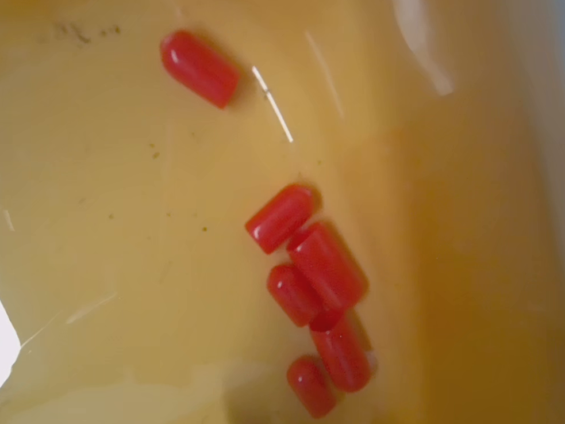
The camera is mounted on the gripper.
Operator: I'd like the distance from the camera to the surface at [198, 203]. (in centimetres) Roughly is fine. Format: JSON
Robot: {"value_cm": 10}
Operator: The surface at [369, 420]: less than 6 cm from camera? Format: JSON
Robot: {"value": false}
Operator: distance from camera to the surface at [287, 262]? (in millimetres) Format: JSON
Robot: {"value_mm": 109}
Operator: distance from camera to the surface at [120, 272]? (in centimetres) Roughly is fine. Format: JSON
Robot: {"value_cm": 10}
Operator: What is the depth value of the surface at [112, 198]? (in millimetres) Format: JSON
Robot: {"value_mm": 98}
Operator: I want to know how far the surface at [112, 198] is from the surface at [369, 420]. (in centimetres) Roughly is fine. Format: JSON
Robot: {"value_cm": 10}
